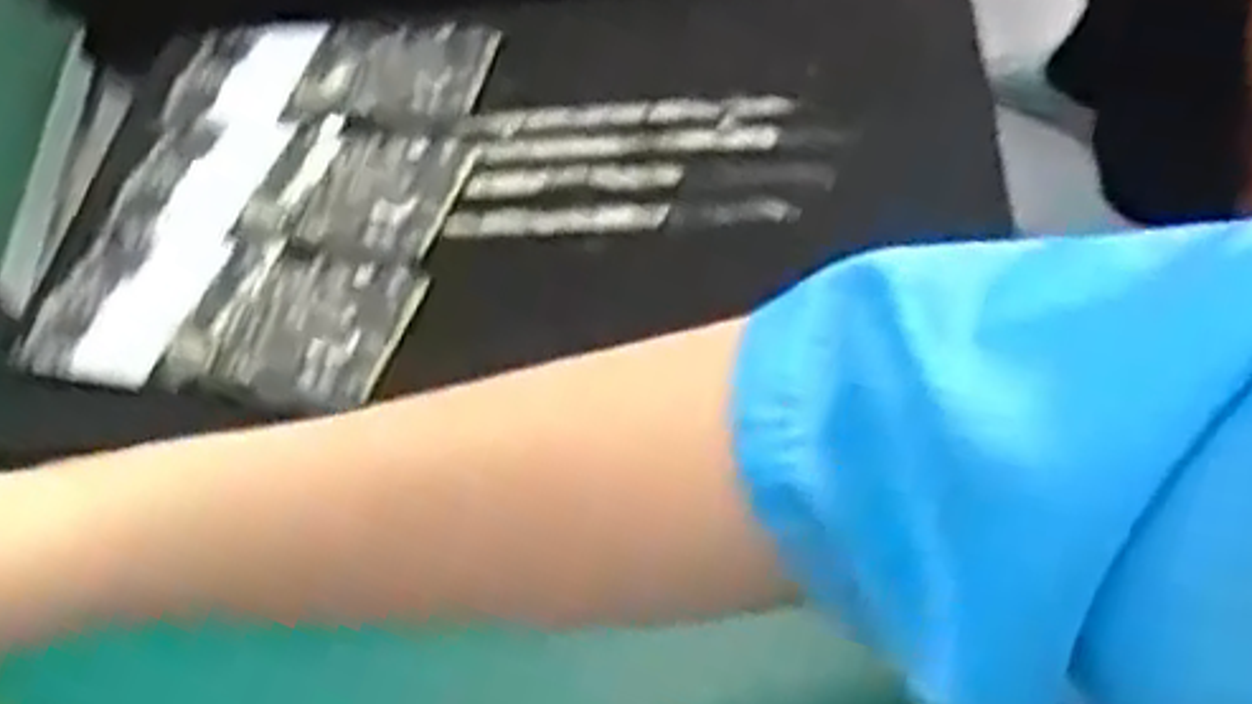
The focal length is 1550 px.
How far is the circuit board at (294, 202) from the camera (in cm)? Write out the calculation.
Opposite edges: (143, 181), (447, 213)
Physical span ~ 11.5 cm
Span in the image = sqrt((447 - 143)**2 + (213 - 181)**2) = 306 px
Depth = focal length * physical span / span in the image = 1550 * 11.5 / 306 = 58.3 cm
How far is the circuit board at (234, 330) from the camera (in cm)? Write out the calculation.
Opposite edges: (45, 299), (394, 352)
Physical span ~ 12.2 cm
Span in the image = sqrt((394 - 45)**2 + (352 - 299)**2) = 353 px
Depth = focal length * physical span / span in the image = 1550 * 12.2 / 353 = 53.6 cm
